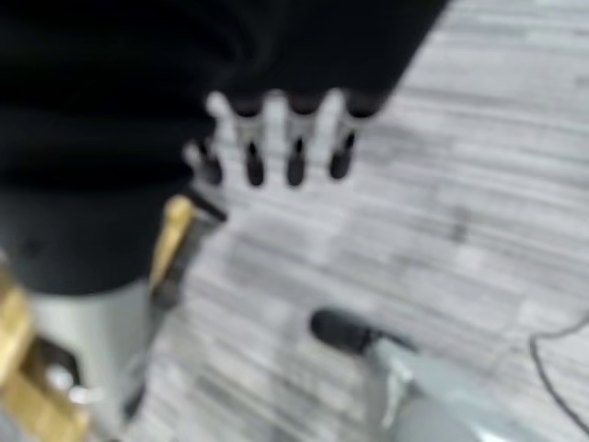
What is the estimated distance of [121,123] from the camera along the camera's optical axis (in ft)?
0.206

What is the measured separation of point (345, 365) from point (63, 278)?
0.557 m

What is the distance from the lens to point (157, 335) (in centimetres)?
70.8

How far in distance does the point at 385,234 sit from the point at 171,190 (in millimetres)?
581

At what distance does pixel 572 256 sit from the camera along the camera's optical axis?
49.7 cm

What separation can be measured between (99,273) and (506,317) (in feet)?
2.040

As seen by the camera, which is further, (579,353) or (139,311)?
(579,353)

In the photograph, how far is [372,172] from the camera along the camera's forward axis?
0.654m

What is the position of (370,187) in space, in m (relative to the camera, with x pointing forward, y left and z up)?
(0.646, -0.200, 0.108)

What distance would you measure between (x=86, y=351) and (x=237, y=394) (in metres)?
0.560

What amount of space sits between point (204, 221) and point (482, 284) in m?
0.628

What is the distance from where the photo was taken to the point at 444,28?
71.4 centimetres

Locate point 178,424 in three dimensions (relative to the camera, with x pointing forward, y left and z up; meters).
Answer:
(0.623, 0.219, -0.403)

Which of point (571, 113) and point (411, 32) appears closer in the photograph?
point (411, 32)

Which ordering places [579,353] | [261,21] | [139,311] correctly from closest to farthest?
[261,21], [139,311], [579,353]

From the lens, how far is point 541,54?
0.620 metres

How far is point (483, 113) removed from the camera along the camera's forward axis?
2.025 feet

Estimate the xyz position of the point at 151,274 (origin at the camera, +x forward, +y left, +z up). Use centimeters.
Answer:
(11.4, 5.1, -1.5)

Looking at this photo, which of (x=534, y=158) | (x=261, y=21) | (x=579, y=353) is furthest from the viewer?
(x=534, y=158)

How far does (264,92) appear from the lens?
3.63 inches

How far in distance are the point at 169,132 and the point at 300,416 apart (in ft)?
2.023

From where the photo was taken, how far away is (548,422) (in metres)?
0.447

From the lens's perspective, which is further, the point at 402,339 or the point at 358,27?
the point at 402,339
